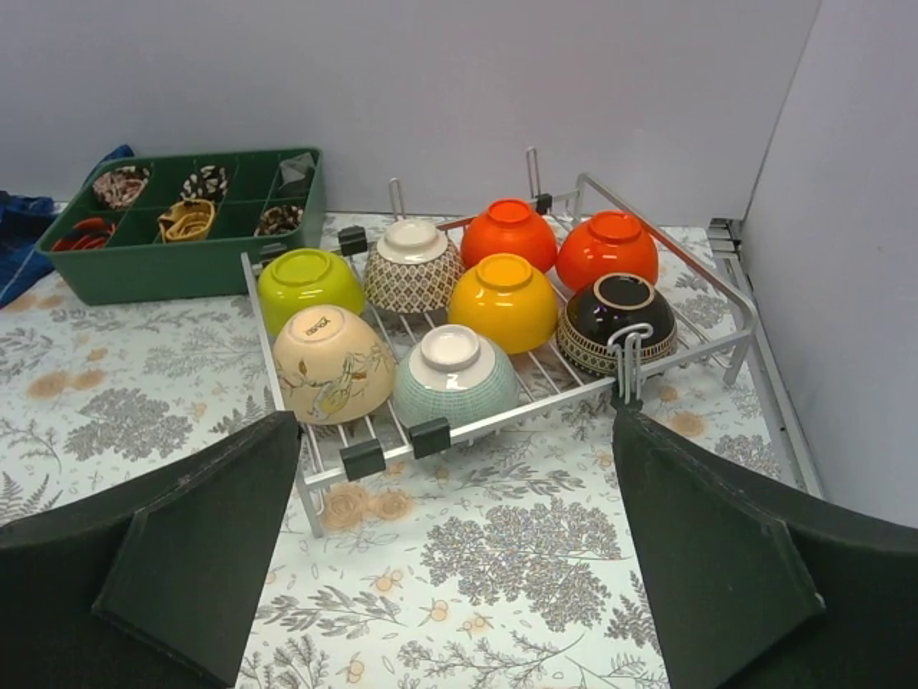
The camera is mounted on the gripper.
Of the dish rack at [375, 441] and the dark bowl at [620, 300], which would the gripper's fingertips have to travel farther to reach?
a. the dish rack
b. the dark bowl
b.
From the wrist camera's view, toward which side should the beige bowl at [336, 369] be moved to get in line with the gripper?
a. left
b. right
b.
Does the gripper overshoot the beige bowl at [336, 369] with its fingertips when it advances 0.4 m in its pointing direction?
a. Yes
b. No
a.
